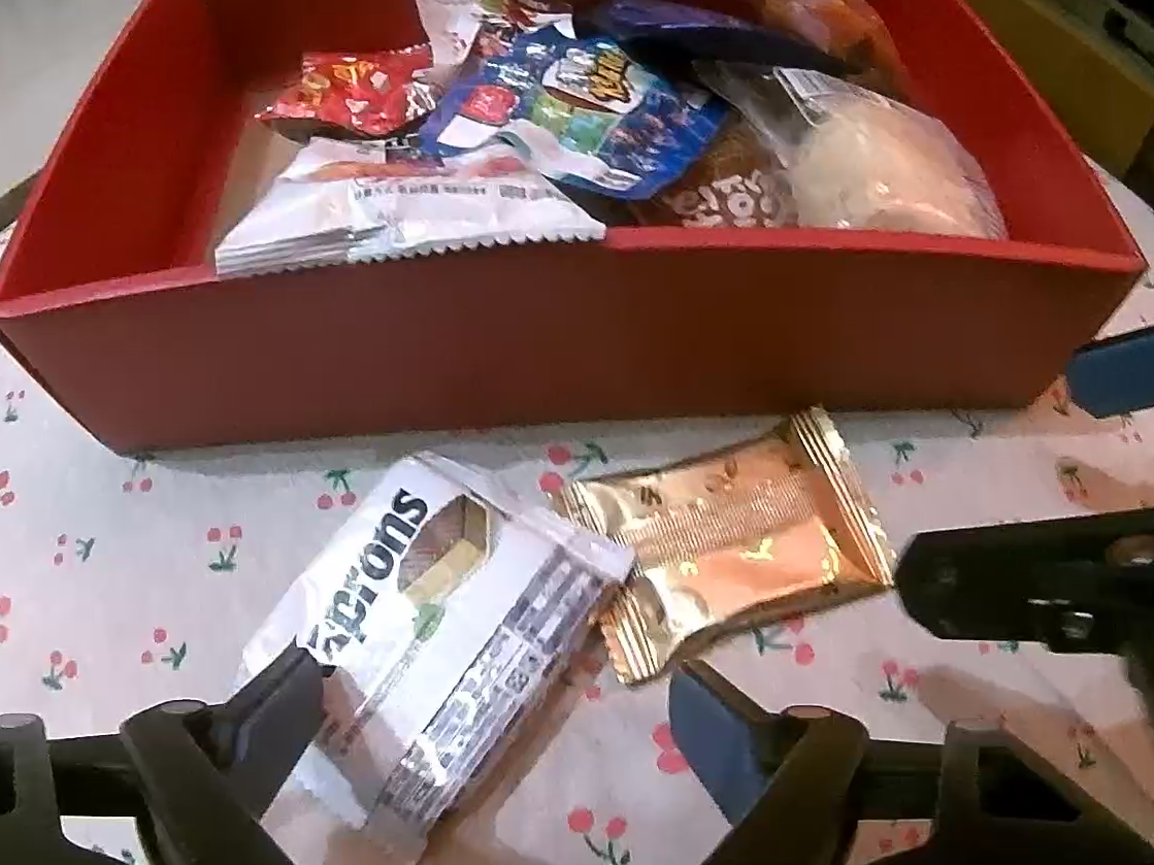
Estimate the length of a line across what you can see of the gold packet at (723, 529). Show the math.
Physical size ≈ 4.3 cm
Opposite edges: (698, 458), (758, 624)
Apparent size = √((758 - 698)² + (624 - 458)²) = 177 px
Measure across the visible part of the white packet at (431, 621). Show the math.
Physical size ≈ 8.2 cm
Opposite edges: (304, 786), (524, 502)
Apparent size = √((524 - 304)² + (786 - 502)²) = 359 px
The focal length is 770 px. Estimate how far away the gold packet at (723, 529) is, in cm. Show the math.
Distance from the camera = focal length × physical size / apparent size = 770 × 4.3 / 177 = 18.7 cm
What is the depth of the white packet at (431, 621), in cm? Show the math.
Distance from the camera = focal length × physical size / apparent size = 770 × 8.2 / 359 = 17.6 cm
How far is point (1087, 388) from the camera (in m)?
0.147
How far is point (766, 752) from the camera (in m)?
0.104
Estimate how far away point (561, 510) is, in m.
0.192
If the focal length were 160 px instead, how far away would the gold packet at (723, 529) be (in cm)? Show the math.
Distance from the camera = focal length × physical size / apparent size = 160 × 4.3 / 177 = 3.9 cm
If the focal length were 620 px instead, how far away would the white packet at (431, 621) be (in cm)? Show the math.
Distance from the camera = focal length × physical size / apparent size = 620 × 8.2 / 359 = 14.2 cm
